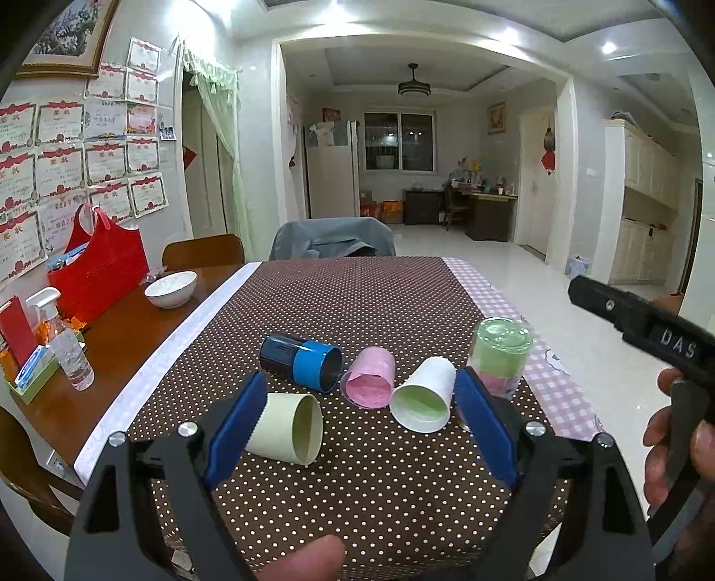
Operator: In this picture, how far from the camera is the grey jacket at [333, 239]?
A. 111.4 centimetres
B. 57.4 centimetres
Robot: A
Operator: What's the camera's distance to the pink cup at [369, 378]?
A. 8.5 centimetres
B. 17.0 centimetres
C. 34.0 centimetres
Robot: C
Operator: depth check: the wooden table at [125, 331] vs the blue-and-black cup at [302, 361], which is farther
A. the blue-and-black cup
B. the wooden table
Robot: B
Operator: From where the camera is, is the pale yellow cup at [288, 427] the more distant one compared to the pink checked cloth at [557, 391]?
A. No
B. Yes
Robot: A
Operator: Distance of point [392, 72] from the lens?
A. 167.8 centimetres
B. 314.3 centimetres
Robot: B
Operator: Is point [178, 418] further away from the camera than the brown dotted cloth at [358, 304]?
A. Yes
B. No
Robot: B
